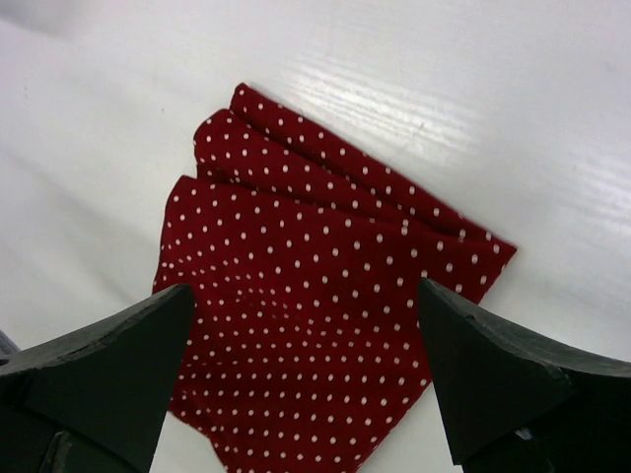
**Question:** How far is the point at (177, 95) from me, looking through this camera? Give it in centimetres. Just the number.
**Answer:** 28.9

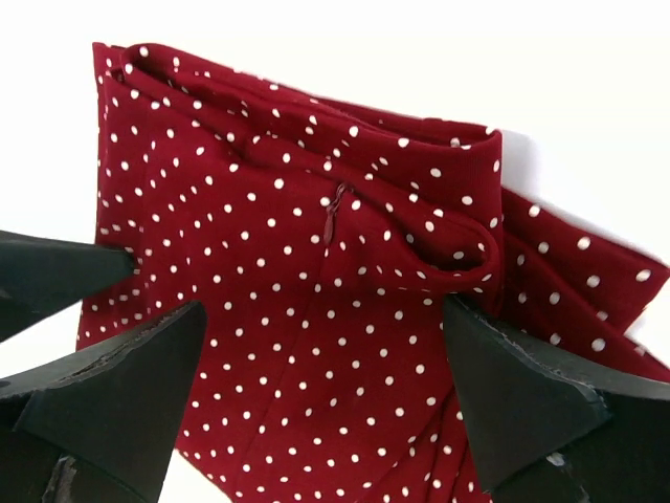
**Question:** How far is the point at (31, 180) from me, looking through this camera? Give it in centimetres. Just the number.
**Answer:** 27.7

